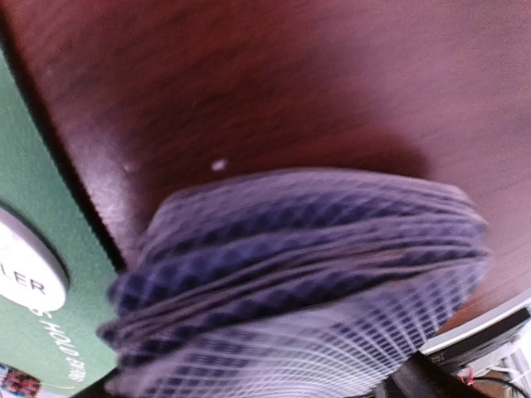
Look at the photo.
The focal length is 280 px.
To tow the white dealer button @ (34, 281) further from the centre of the photo, which side of it should the rope be tied to, right or left?
Answer:
Left.
To approach the white dealer button @ (34, 281) from its side facing toward the gripper, should you come in from the left or right, in the camera's view?
Answer:
Right.
